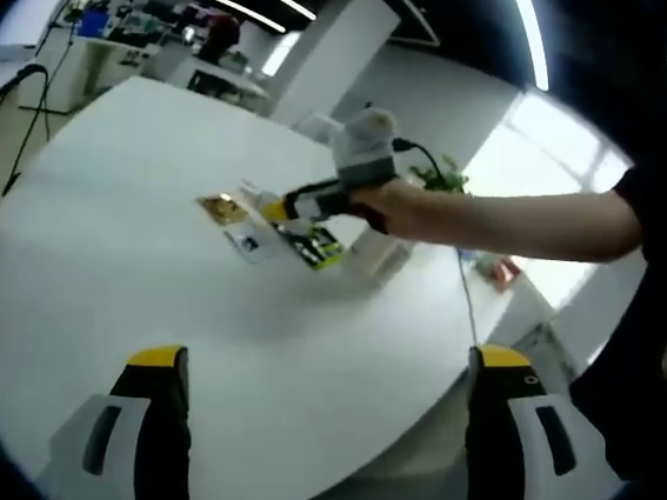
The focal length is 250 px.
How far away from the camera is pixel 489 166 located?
7.144 ft

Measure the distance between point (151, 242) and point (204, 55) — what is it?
4.083 m

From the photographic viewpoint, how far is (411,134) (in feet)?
9.171

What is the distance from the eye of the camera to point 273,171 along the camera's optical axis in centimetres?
57.4

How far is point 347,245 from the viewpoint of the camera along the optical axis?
0.503m

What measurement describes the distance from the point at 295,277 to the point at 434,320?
12.19 inches

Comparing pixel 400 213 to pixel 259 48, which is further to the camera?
pixel 259 48

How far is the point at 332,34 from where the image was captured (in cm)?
207.1

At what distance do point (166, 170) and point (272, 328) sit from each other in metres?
0.303

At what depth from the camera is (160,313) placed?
0.583 feet

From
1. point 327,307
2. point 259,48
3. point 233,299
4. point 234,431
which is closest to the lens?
point 234,431

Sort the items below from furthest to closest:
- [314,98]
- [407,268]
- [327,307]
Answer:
[314,98] > [407,268] > [327,307]

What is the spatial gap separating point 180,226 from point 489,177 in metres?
2.754

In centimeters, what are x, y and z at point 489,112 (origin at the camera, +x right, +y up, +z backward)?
(179.9, 153.4, -212.2)

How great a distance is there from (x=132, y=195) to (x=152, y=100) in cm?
50.3

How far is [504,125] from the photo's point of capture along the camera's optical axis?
2.026 m

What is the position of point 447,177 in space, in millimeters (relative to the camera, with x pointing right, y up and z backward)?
(547, 342, -1073)

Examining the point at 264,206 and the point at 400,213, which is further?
the point at 264,206

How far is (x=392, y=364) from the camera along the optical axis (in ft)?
1.001

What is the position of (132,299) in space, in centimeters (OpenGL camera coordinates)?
(-17.7, -4.7, -16.5)

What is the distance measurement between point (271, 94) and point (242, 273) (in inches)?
121.37

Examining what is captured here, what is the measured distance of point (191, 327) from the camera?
19.0 centimetres

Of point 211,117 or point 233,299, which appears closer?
point 233,299
